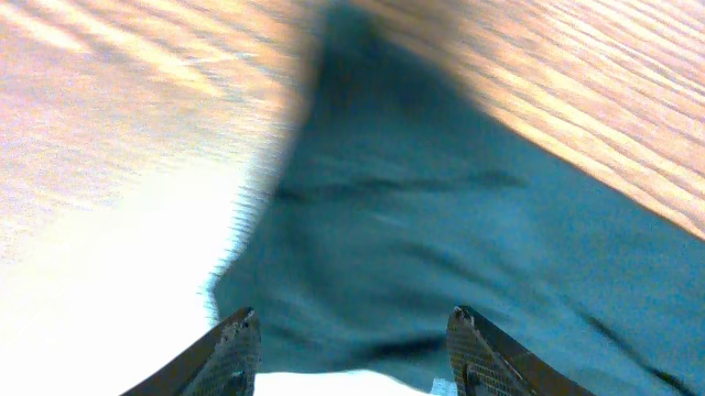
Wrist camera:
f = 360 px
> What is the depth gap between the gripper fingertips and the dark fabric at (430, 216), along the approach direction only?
10.4 centimeters.
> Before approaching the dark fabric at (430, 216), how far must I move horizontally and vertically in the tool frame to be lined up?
Right 4.2 centimeters, down 2.4 centimeters.
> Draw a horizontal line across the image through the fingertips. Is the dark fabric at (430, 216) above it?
Yes.
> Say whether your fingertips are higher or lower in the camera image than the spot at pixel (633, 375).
Higher.
